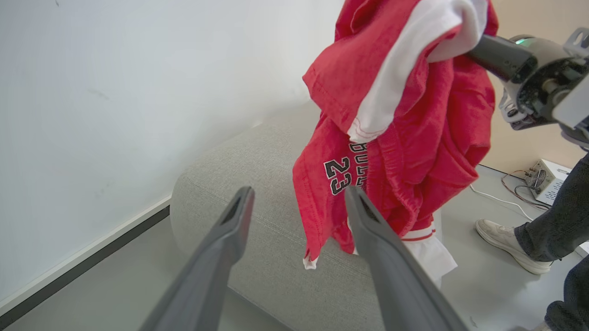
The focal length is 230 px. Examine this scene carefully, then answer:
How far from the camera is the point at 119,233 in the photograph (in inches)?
24.86

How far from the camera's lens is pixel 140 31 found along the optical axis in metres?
0.511

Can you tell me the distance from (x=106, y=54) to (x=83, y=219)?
15.29 inches

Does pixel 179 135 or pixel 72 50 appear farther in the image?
pixel 179 135

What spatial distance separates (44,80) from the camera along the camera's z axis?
0.395m

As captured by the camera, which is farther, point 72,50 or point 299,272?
point 72,50

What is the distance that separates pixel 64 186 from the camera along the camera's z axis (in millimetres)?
475

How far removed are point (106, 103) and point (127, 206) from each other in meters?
0.290

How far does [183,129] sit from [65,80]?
1.011ft

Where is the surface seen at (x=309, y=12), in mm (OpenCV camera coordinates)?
(72, -732, 1097)

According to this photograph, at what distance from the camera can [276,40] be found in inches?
37.70

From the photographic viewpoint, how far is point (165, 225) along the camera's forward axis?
765 millimetres

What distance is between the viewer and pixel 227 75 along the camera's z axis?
2.585 feet

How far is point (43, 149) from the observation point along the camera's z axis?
0.423 m

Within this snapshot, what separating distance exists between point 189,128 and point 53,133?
33.8 centimetres

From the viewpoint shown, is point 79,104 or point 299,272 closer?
point 299,272

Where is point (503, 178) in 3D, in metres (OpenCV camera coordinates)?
(1.102, 0.068, 1.153)
